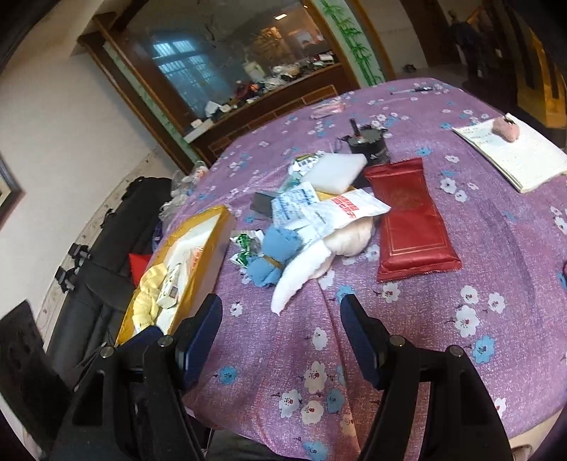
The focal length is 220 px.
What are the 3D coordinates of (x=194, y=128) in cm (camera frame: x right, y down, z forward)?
(-61.3, -78.3, 130.9)

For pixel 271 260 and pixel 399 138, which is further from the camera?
pixel 399 138

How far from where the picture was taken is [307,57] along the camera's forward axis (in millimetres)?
980

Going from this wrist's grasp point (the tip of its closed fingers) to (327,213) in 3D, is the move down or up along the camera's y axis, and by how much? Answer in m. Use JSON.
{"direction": "up", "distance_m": 0.064}

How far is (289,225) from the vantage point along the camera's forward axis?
10.65 inches

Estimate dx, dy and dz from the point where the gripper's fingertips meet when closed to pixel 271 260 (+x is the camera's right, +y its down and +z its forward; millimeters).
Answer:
(-11, -14, 115)

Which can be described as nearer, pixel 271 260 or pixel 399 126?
pixel 271 260

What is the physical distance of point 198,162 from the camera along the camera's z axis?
1.286 meters

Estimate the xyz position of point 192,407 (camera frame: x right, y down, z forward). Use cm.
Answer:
(-9.9, 18.8, 17.7)

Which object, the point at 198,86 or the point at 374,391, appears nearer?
the point at 374,391

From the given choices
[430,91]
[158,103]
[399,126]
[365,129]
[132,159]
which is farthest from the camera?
[132,159]

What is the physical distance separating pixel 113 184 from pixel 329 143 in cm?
158.7

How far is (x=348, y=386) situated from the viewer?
0.135m

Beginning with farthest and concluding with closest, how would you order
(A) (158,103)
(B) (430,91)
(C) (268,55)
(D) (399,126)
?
(A) (158,103)
(C) (268,55)
(B) (430,91)
(D) (399,126)

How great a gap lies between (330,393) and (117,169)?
184.2 centimetres

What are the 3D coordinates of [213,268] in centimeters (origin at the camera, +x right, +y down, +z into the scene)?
(-10.1, 4.2, 31.1)

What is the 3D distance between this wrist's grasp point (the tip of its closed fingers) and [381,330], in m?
0.064

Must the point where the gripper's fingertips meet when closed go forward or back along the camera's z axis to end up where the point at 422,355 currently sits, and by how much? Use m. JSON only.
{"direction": "back", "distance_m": 0.064}

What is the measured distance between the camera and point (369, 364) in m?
0.069

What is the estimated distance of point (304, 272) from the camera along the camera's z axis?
210 mm

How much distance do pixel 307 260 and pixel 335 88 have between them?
4.010 ft

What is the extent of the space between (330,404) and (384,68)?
1.499 meters

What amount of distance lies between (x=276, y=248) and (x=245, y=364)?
13.1 cm

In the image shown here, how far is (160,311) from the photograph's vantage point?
0.325 meters

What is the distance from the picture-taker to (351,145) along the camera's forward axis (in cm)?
28.1

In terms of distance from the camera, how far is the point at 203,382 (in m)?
0.197

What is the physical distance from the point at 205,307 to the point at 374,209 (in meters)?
0.172
